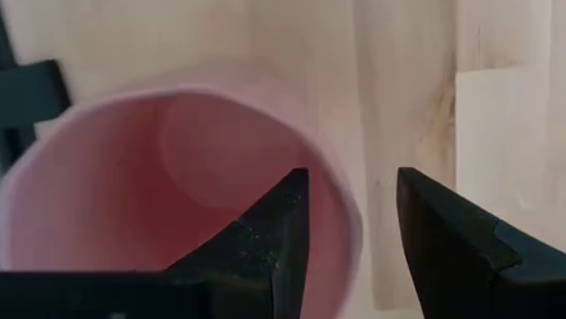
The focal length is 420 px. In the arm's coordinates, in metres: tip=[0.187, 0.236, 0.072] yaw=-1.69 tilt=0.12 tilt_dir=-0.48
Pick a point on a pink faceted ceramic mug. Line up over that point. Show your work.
Pink faceted ceramic mug: pixel (162, 156)
Going straight down, the gripper lands at: (335, 106)
Gap right in the picture: about -0.079 m
Gap up in the picture: about -0.023 m
Picture right, in the arm's axes = (cos(yaw), sin(yaw)) = (cos(-1.69), sin(-1.69)) = (-0.119, -0.993)
Picture up, in the arm's axes = (-sin(yaw), cos(yaw)) = (0.993, -0.119)
Move = gap right * picture right + gap up * picture up = -0.079 * (-0.119, -0.993) + (-0.023) * (0.993, -0.119) = (-0.013, 0.081) m
Goal = tip + move = (0.187, 0.236) + (-0.013, 0.081) = (0.174, 0.317) m
Length of the move = sqrt((-0.013)^2 + 0.081^2) = 0.082 m
Lined up before moving (within 0.02 m)? 0.082 >= 0.02, so no
